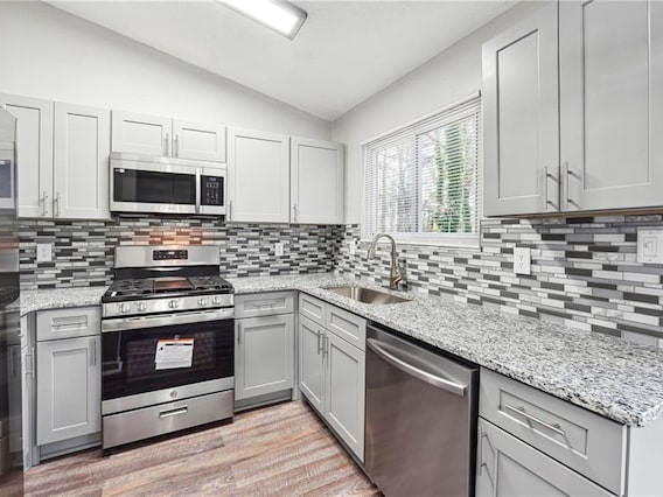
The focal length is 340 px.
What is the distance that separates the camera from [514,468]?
1.02m

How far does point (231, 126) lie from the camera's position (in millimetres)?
2759

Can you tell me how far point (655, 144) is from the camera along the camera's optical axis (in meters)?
0.96

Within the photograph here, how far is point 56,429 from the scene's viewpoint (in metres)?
1.95

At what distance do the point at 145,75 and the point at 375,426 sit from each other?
292 centimetres

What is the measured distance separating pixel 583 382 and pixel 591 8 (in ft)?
3.82

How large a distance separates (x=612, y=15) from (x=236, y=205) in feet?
7.59

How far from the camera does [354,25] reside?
197cm

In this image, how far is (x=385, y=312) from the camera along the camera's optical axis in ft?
5.63

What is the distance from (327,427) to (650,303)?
1901 millimetres

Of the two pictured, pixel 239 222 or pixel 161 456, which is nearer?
pixel 161 456

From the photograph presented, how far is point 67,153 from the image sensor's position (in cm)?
215

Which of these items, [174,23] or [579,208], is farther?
[174,23]

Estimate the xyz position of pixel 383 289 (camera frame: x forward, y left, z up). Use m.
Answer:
(2.46, -0.38, -0.30)

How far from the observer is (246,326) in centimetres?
244

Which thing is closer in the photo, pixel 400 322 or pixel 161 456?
pixel 400 322

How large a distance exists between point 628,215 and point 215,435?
8.17ft

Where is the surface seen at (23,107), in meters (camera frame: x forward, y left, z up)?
(2.04, 1.88, 0.86)

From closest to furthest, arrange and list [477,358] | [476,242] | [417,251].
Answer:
[477,358] → [476,242] → [417,251]

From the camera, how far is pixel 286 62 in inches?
97.4

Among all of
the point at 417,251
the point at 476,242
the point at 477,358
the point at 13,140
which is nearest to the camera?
the point at 477,358

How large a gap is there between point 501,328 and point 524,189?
587mm

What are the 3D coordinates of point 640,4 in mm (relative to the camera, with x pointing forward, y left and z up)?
(991, -895, 709)
